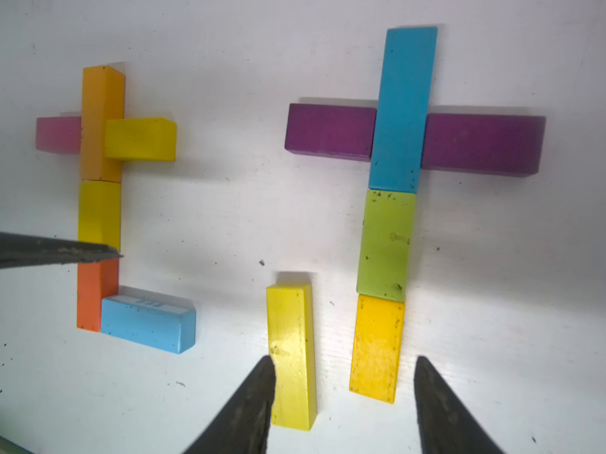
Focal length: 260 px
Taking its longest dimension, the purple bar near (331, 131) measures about 0.06 m.
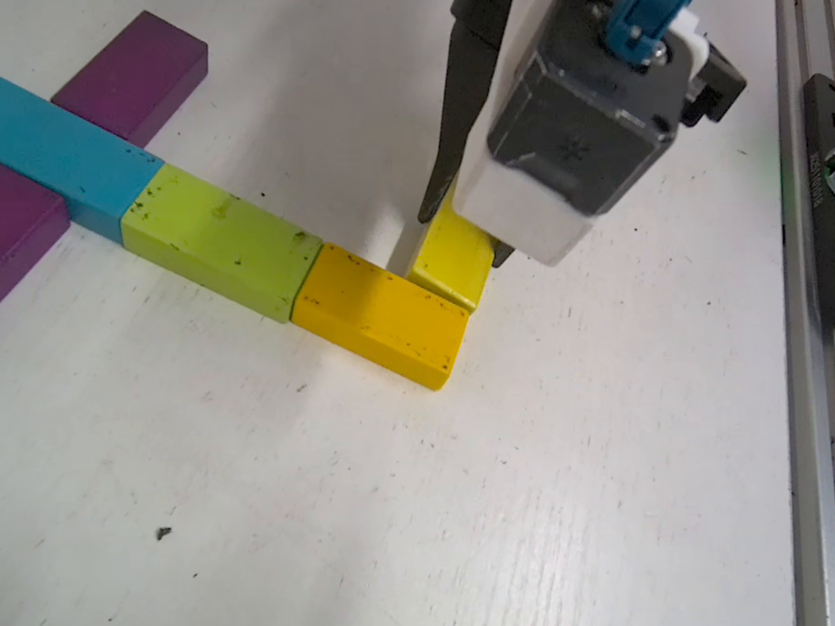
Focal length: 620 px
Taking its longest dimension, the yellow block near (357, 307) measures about 0.06 m.
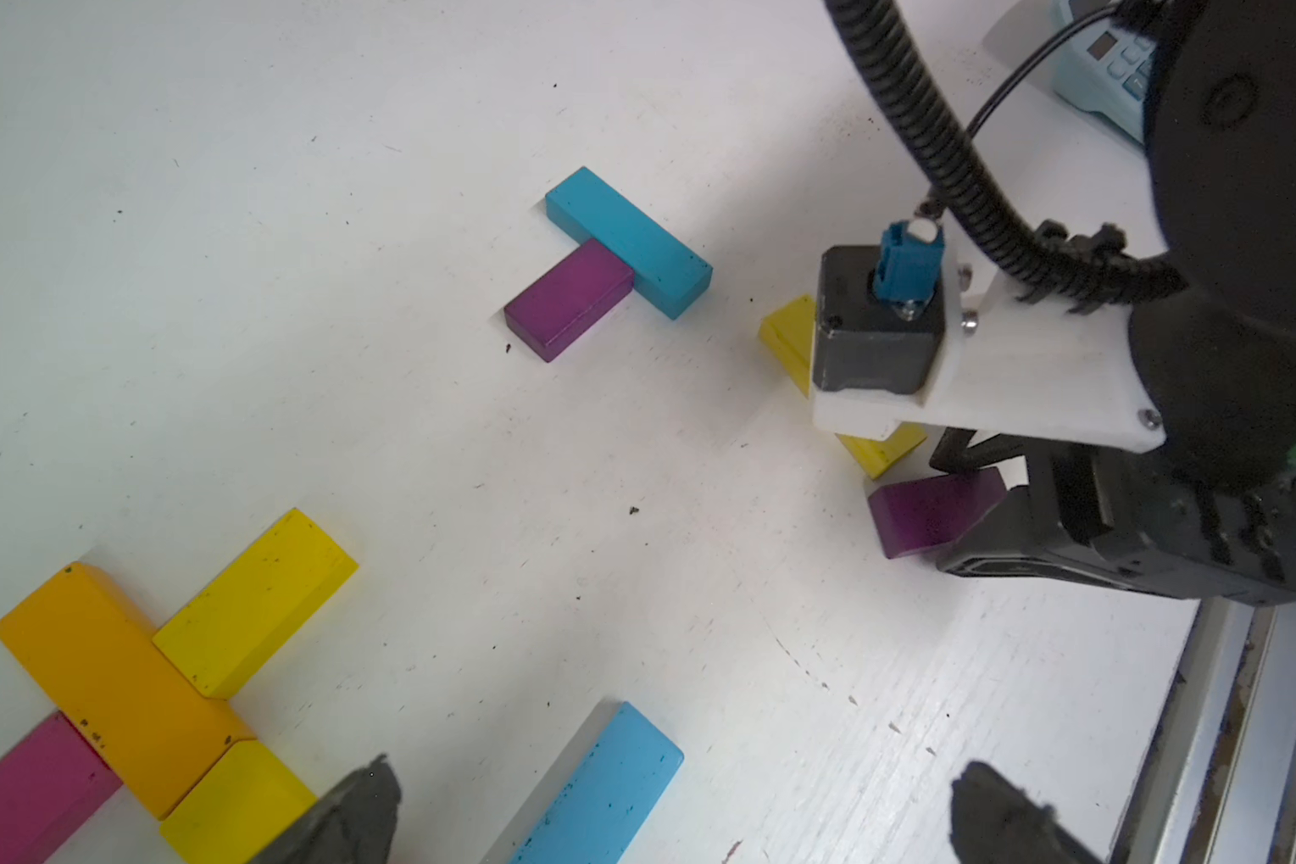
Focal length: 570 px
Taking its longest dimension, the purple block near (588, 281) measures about 0.06 m.
